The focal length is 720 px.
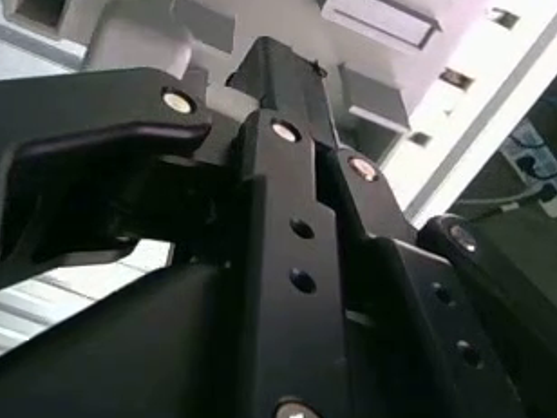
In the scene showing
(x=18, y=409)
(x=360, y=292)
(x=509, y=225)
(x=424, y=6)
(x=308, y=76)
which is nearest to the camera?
(x=18, y=409)

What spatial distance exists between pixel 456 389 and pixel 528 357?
3.4 centimetres

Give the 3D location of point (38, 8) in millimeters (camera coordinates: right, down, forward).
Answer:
(-108, -90, 309)

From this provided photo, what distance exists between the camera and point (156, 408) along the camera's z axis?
0.072 metres

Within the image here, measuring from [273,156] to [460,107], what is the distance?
0.296 meters

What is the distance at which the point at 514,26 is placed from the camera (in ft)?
1.179

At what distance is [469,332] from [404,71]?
28.7 cm

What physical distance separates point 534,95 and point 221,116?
0.295 m

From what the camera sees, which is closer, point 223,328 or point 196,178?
point 223,328

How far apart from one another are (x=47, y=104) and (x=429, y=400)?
0.062m

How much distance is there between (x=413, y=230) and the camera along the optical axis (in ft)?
0.408

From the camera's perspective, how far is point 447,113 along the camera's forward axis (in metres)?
0.391

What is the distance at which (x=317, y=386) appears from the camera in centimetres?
7.4

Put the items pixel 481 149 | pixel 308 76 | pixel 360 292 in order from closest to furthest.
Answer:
pixel 360 292
pixel 308 76
pixel 481 149

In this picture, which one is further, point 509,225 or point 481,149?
point 509,225

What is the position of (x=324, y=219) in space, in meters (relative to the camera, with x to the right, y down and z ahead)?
(0.006, 0.001, 0.104)

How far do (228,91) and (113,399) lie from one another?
0.081m

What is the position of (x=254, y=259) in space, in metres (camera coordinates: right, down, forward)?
(-0.003, 0.006, 0.088)

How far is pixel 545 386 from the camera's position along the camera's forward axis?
11.0 cm

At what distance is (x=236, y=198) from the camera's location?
0.349 feet

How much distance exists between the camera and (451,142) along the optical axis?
40.3cm

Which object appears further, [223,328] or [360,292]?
[360,292]

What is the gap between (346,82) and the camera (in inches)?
13.89
